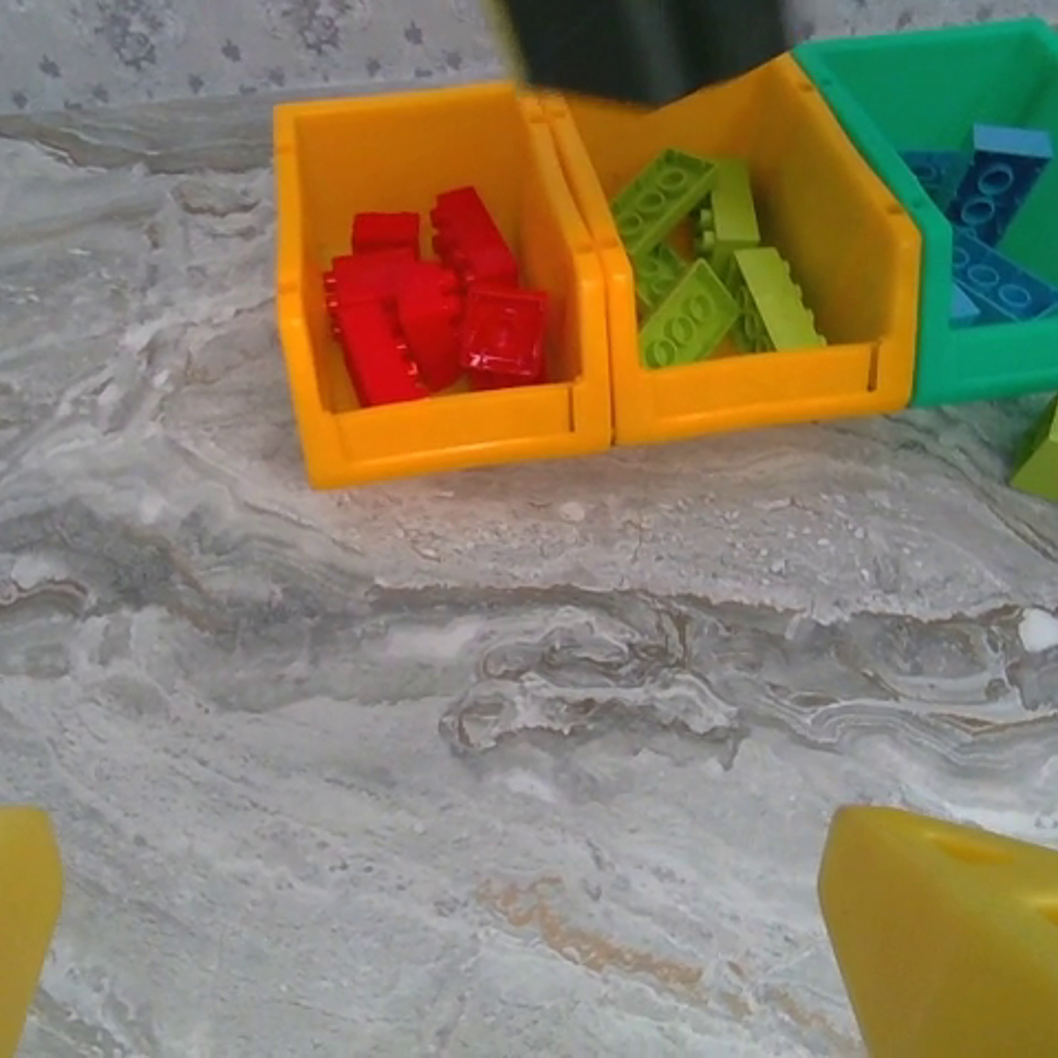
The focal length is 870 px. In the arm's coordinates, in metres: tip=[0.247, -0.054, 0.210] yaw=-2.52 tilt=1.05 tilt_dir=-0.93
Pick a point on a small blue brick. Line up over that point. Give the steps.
Small blue brick: pixel (1010, 159)
Spot straight below the gripper: (468, 1023)
Gap right in the image: about 0.247 m
Gap up in the image: about 0.321 m
Image right, in the arm's axes = (cos(yaw), sin(yaw)) = (cos(-2.52), sin(-2.52)) = (-0.813, -0.582)
Image up, in the arm's axes = (-sin(yaw), cos(yaw)) = (0.582, -0.813)
Move = gap right * image right + gap up * image up = 0.247 * (-0.813, -0.582) + 0.321 * (0.582, -0.813) = (-0.014, -0.405) m
New position = tip + move = (0.247, -0.054) + (-0.014, -0.405) = (0.233, -0.459) m
Distance to move = sqrt((-0.014)^2 + (-0.405)^2) = 0.405 m
Lined up already (within 0.02 m)? 0.405 >= 0.02, so no
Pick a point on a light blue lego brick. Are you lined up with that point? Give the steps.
Light blue lego brick: pixel (966, 314)
Spot straight below the gripper: (468, 1023)
Gap right in the image: about 0.215 m
Gap up in the image: about 0.252 m
Image right, in the arm's axes = (cos(yaw), sin(yaw)) = (cos(-2.52), sin(-2.52)) = (-0.813, -0.582)
Image up, in the arm's axes = (-sin(yaw), cos(yaw)) = (0.582, -0.813)
Move = gap right * image right + gap up * image up = 0.215 * (-0.813, -0.582) + 0.252 * (0.582, -0.813) = (-0.028, -0.330) m
New position = tip + move = (0.247, -0.054) + (-0.028, -0.330) = (0.219, -0.384) m
Distance to move = sqrt((-0.028)^2 + (-0.330)^2) = 0.331 m
Lined up (within 0.02 m)? 0.331 >= 0.02, so no
